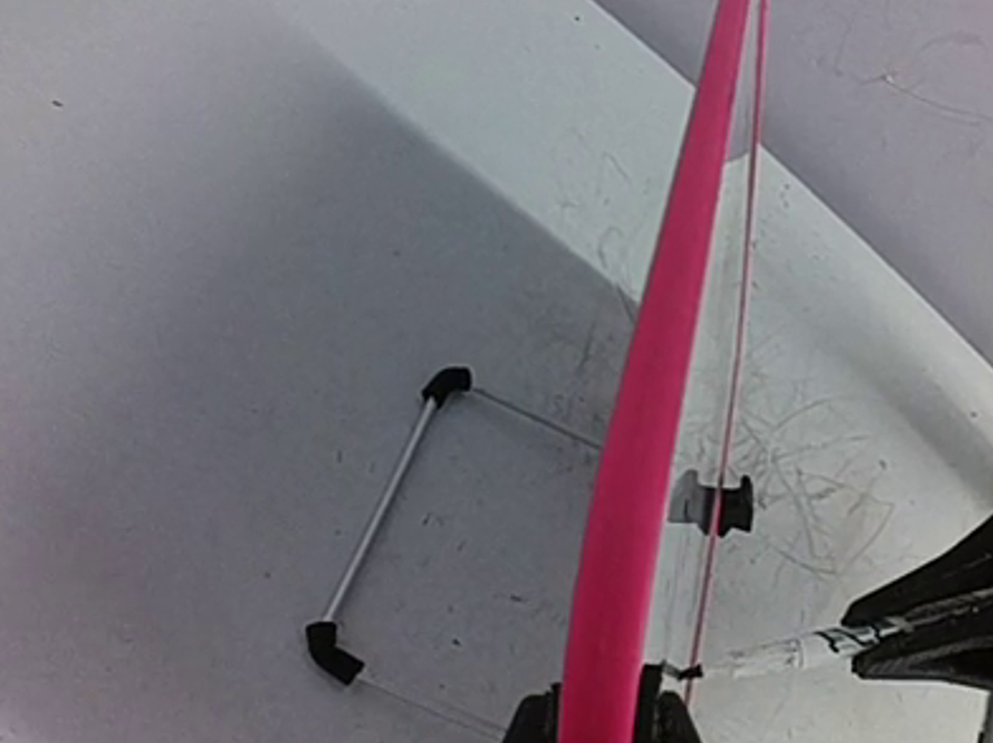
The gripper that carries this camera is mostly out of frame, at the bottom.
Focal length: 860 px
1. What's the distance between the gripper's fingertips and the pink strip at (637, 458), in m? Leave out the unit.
0.043
